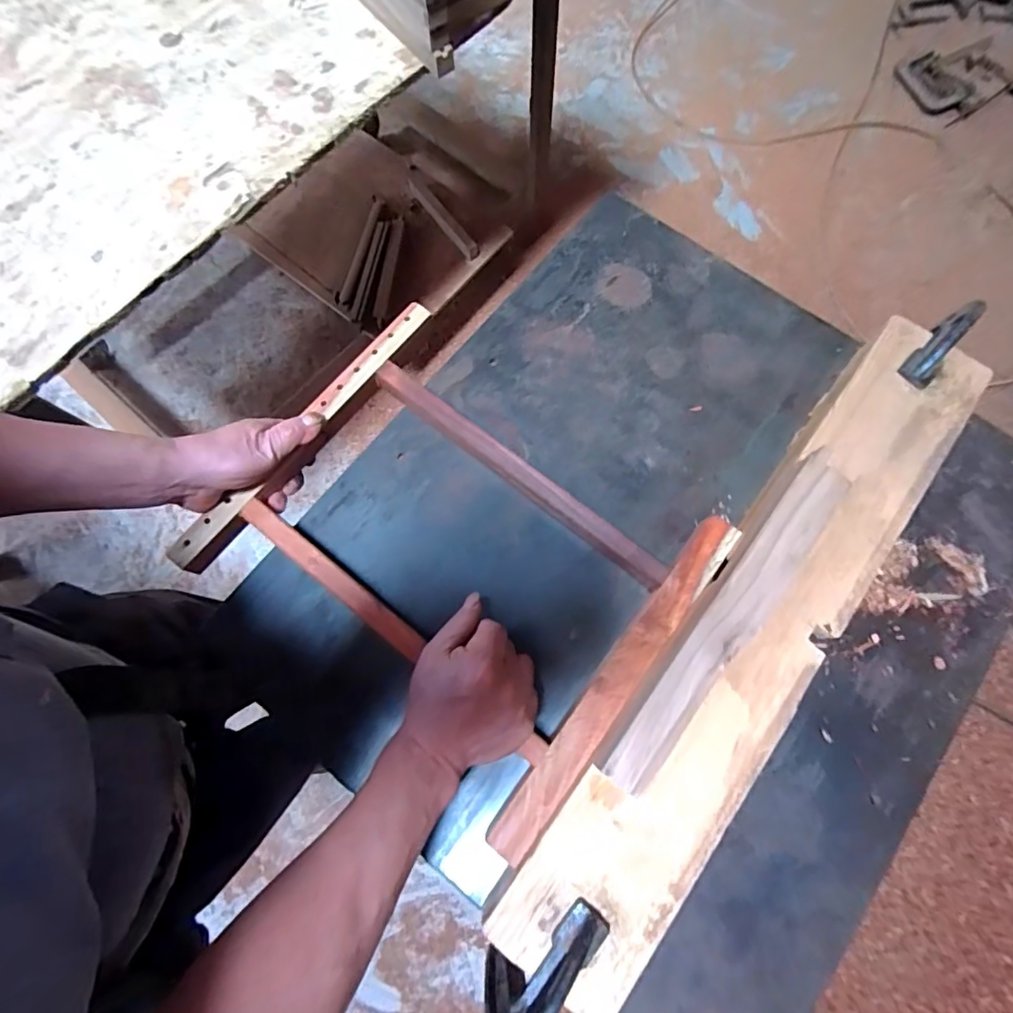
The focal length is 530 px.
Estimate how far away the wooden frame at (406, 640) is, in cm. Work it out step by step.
Opposite edges: (305, 407), (629, 700)
Real size ≈ 38.9 cm
Size in pixels = √((629 - 305)² + (700 - 407)²) = 437 px
Depth = focal length · real size / size in pixels = 530 · 38.9 / 437 = 47.2 cm
